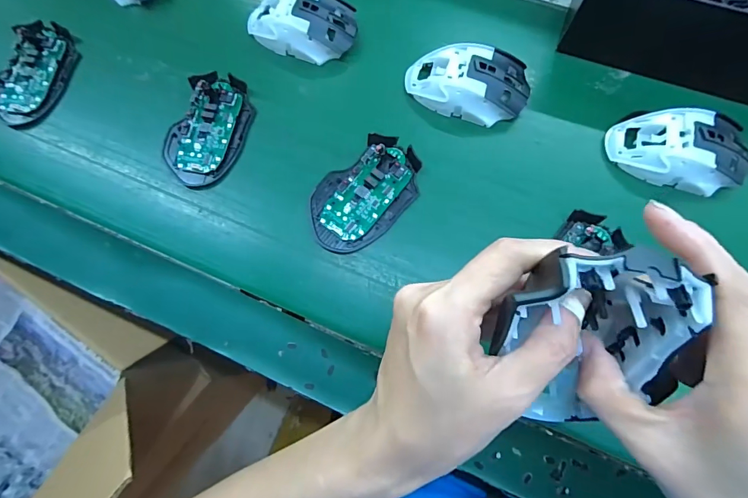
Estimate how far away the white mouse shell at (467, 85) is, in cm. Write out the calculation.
Opposite edges: (409, 66), (529, 99)
True size ≈ 11.8 cm
Apparent size = √((529 − 409)² + (99 − 66)²) = 124 px
Focal length ≈ 410 px
Distance from the camera = focal length × true size / apparent size = 410 × 11.8 / 124 = 39.0 cm
